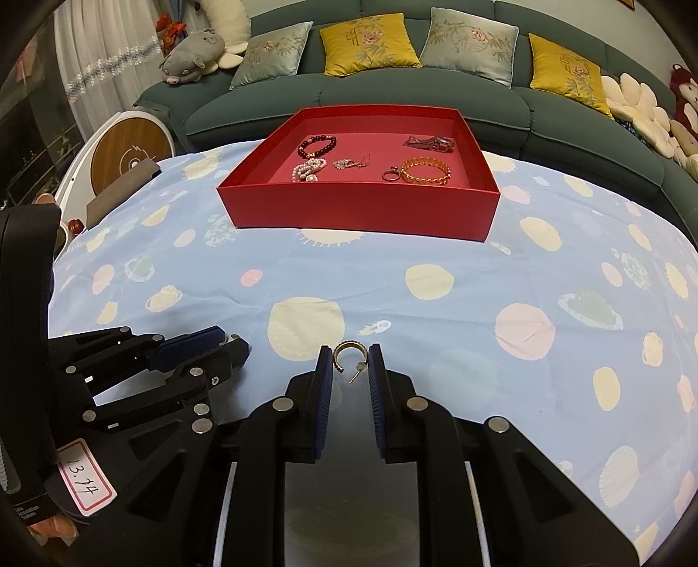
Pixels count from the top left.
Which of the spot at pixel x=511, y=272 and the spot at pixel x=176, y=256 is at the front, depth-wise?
spot at pixel x=511, y=272
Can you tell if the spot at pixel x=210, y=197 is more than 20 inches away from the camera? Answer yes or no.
No.
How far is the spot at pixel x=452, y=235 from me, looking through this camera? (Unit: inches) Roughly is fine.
8
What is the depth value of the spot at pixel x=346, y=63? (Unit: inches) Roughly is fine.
34
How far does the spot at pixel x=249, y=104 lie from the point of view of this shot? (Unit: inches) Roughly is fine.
33
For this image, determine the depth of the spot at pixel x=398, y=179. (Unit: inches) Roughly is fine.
11
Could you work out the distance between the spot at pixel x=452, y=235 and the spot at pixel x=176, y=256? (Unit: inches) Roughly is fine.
11
